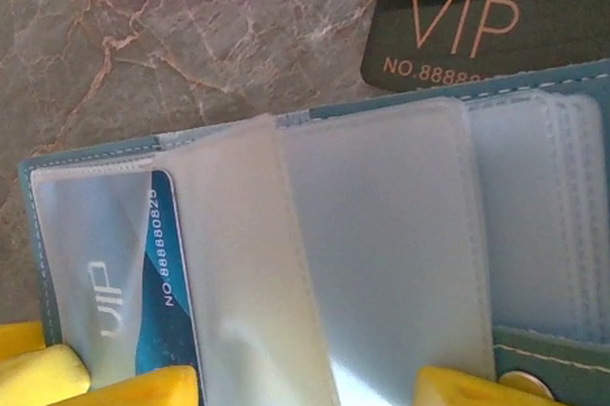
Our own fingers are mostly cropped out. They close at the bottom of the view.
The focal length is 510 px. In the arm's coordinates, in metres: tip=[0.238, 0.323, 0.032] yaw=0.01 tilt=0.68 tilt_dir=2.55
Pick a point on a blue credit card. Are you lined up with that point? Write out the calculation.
Blue credit card: at (166, 330)
Going straight down, the gripper lands at: (324, 380)
Offset right in the picture ~ -0.042 m
Offset up in the picture ~ 0.002 m
Picture right, in the arm's axes = (cos(yaw), sin(yaw)) = (cos(0.01), sin(0.01)) = (1.000, 0.010)
Picture up, in the arm's axes = (-sin(yaw), cos(yaw)) = (-0.010, 1.000)
Move = offset right * picture right + offset up * picture up = -0.042 * (1.000, 0.010) + 0.002 * (-0.010, 1.000) = (-0.042, 0.002) m
Target = tip + move = (0.238, 0.323) + (-0.042, 0.002) = (0.196, 0.325) m
Distance to move = sqrt((-0.042)**2 + 0.002**2) = 0.042 m
Lined up (within 0.02 m)? 0.042 >= 0.02, so no
